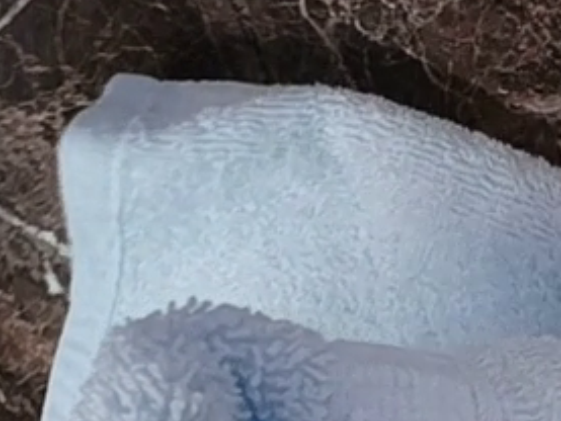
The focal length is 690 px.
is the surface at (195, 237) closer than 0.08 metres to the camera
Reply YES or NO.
NO
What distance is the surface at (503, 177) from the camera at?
0.138 metres
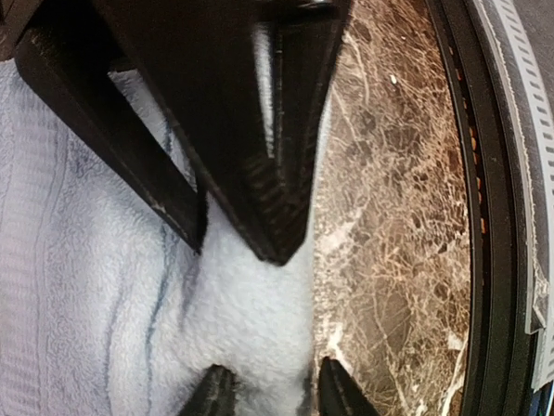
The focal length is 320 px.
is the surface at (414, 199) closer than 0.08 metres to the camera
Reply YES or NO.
NO
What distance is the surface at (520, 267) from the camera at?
0.160 metres
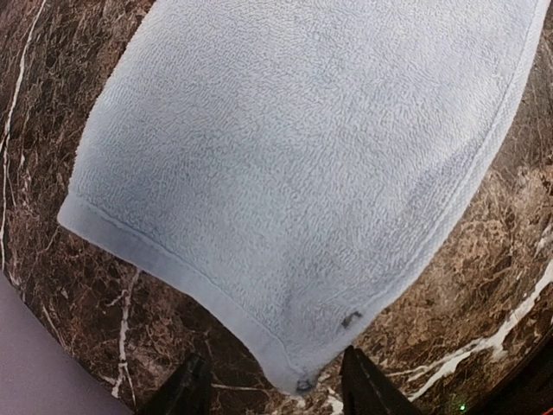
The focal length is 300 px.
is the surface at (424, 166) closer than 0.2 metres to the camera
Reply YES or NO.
YES
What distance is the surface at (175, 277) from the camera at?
0.135 metres
